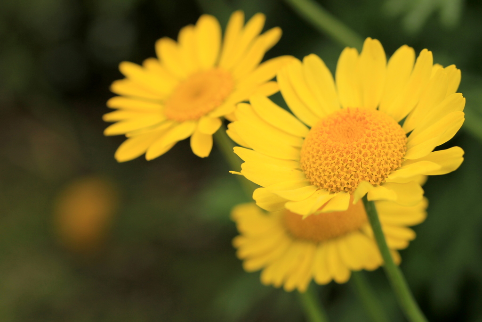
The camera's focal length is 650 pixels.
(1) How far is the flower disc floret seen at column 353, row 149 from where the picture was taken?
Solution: It's about 0.10 meters away.
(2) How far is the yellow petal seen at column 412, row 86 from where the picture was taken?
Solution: It's about 0.11 meters away.
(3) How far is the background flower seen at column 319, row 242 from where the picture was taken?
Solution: It's about 0.13 meters away.
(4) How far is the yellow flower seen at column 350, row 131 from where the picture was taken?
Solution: It's about 0.11 meters away.
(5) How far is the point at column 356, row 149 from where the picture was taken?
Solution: It's about 0.10 meters away.
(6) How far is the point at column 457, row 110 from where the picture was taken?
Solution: It's about 0.09 meters away.
